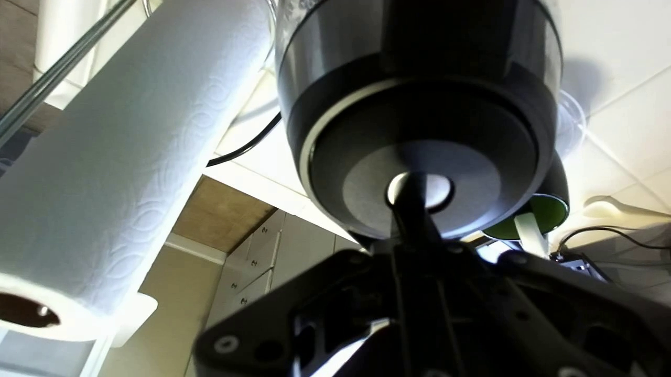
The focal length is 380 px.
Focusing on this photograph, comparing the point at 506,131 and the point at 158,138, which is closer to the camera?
the point at 506,131

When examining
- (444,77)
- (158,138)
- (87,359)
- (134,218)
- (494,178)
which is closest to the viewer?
(444,77)

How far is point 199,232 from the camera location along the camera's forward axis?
2.29m

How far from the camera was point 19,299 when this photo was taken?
17.7 cm

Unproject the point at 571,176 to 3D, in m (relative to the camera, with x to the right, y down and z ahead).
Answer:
(0.299, -0.017, 0.491)

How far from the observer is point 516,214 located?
0.41m

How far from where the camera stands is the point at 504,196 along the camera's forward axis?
0.16 m

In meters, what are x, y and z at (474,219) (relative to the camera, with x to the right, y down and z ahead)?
(0.060, 0.013, 0.170)

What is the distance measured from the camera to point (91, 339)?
0.20 m

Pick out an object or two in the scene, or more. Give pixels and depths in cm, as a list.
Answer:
- lid (419, 115): 13.1 cm

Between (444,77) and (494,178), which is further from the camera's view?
(494,178)

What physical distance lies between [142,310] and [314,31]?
1703mm

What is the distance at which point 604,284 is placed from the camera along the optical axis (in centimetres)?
10.7

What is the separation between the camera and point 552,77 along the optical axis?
0.14 m

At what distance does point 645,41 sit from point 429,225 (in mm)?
352

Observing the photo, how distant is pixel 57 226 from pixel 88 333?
60mm

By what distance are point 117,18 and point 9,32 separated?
1.68m

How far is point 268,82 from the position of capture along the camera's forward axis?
41.9cm
